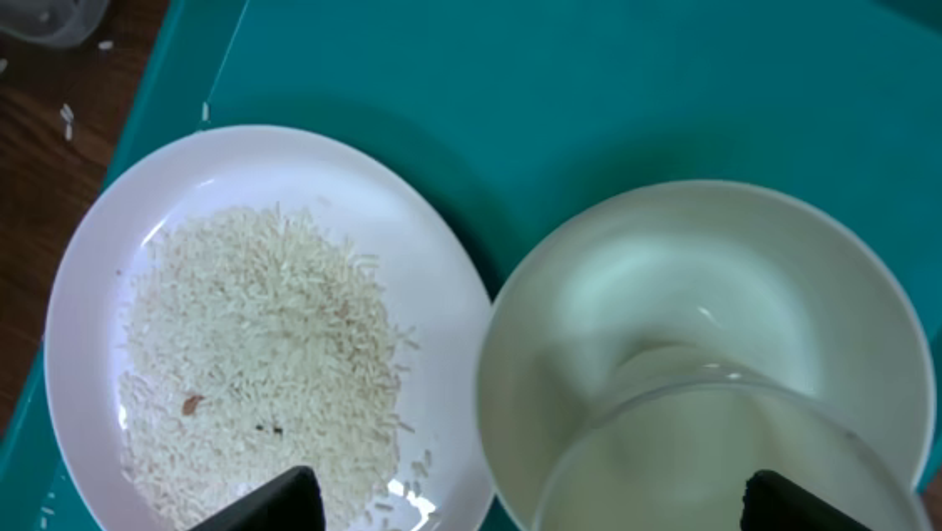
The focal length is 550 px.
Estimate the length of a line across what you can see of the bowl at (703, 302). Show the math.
True size ≈ 11.3 cm
Opposite edges: (478, 372), (916, 319)
Size in the image = √((916 − 478)² + (372 − 319)²) = 441 px
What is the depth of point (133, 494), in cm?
22.2
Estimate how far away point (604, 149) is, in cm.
18.7
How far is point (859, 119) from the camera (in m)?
0.17
